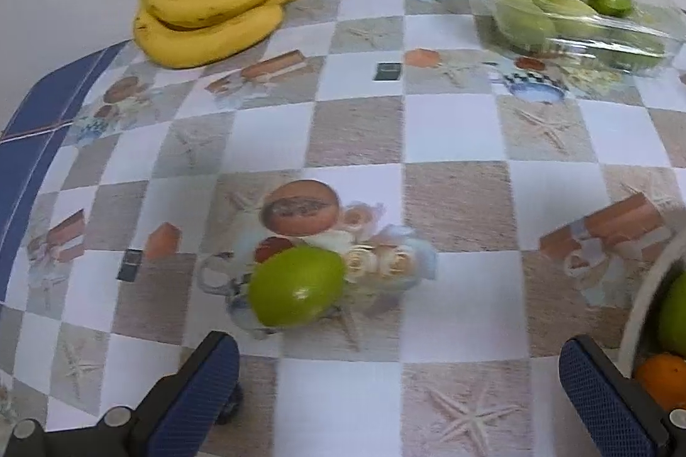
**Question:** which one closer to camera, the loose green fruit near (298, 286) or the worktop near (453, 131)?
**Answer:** loose green fruit

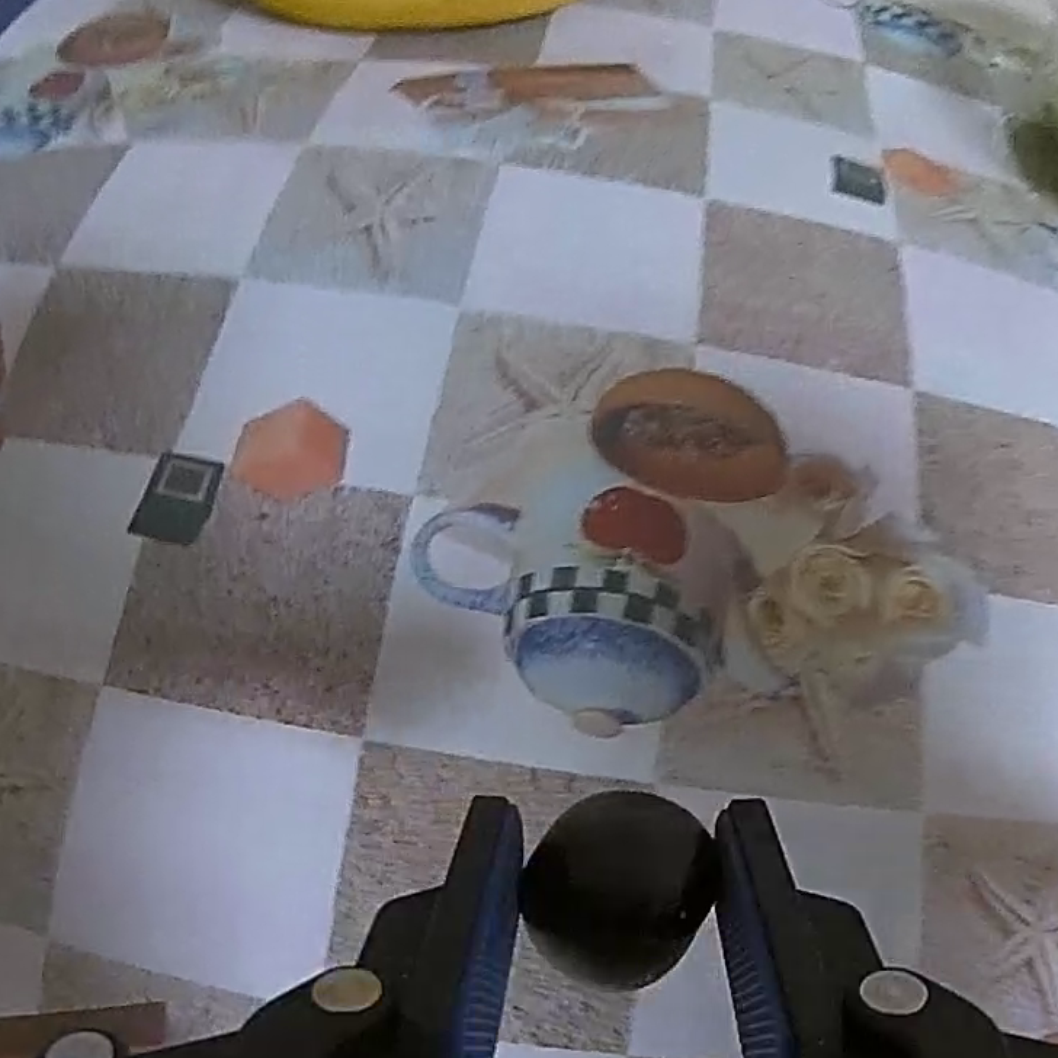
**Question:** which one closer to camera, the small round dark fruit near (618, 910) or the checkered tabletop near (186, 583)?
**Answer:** small round dark fruit

